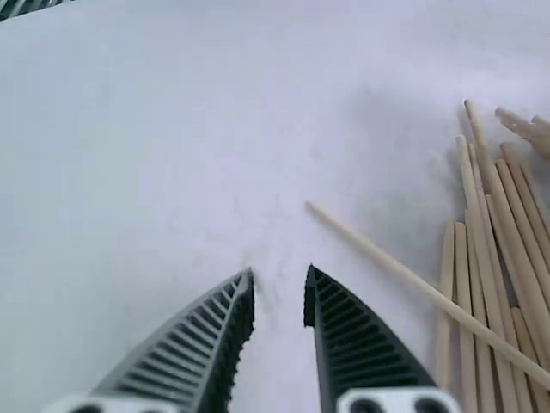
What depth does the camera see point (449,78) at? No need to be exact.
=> Somewhere near 0.23 m.
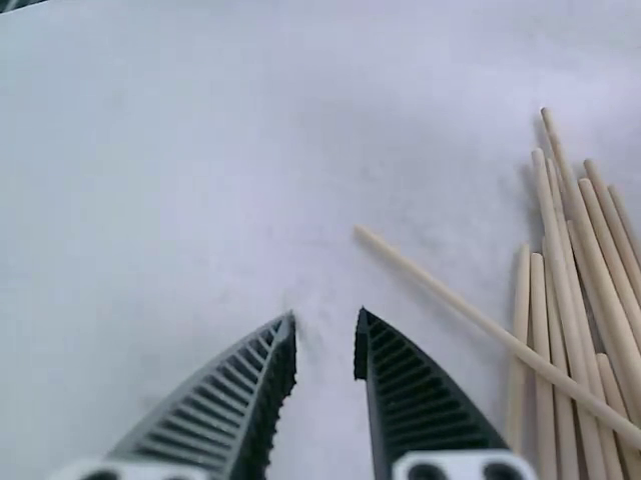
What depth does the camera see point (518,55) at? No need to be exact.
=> Somewhere near 0.23 m.
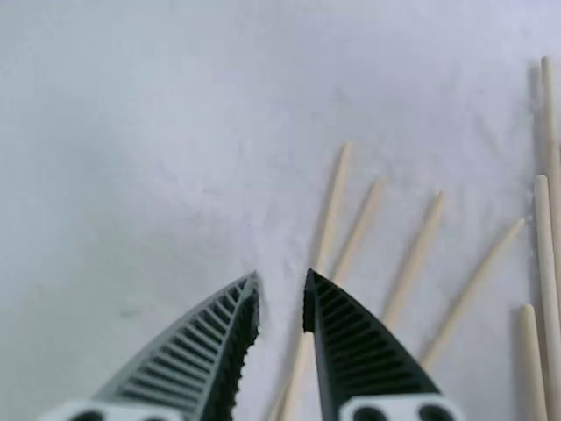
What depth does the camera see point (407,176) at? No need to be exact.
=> Somewhere near 0.18 m.
